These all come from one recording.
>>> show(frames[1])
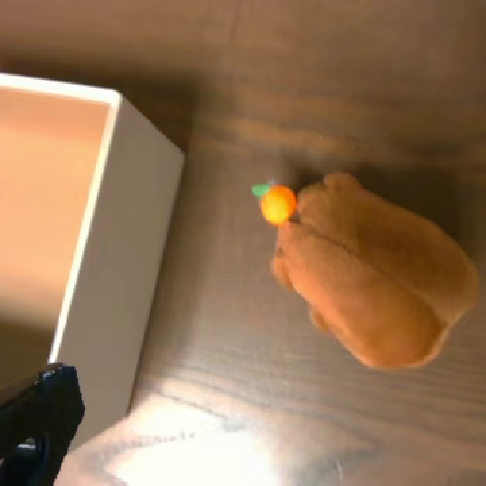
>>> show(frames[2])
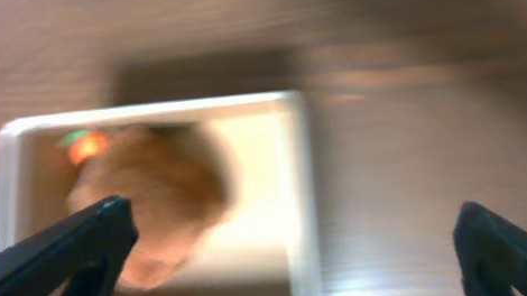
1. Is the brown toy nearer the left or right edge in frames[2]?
left
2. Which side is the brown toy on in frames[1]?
right
